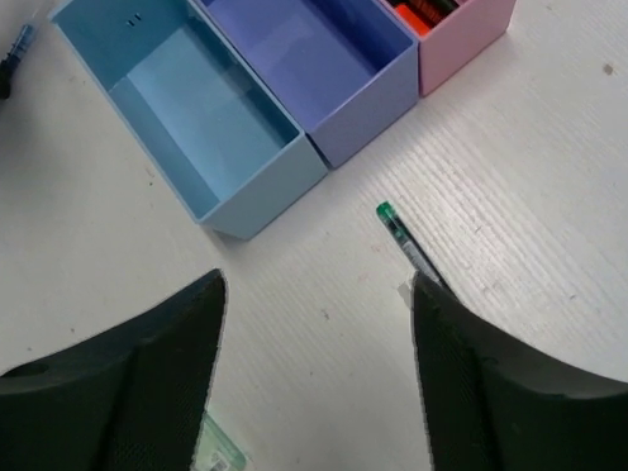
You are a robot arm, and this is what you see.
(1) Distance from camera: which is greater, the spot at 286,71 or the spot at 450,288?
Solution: spot at 286,71
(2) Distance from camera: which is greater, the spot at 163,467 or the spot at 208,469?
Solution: spot at 208,469
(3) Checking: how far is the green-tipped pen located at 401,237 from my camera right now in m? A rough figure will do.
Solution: 0.30
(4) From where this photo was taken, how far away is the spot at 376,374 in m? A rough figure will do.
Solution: 0.30
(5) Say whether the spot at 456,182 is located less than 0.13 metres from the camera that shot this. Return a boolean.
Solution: false
